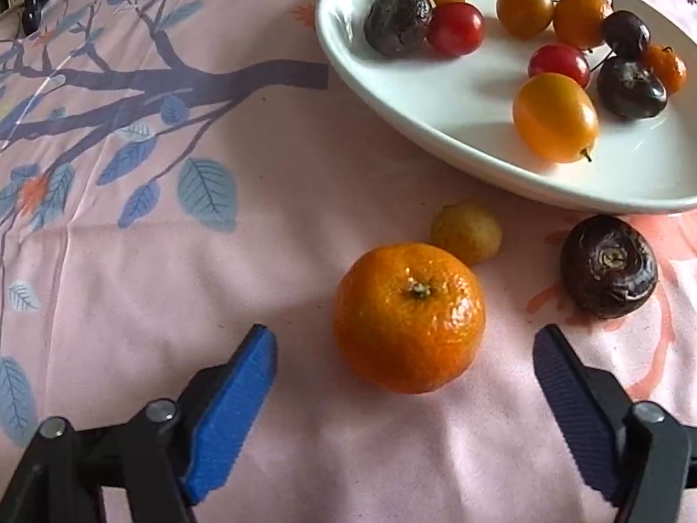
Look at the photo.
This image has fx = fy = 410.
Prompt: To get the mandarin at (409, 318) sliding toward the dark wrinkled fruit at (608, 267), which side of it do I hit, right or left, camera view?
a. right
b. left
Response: b

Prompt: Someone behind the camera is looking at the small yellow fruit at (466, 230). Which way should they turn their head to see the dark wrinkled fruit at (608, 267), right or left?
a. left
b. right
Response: b

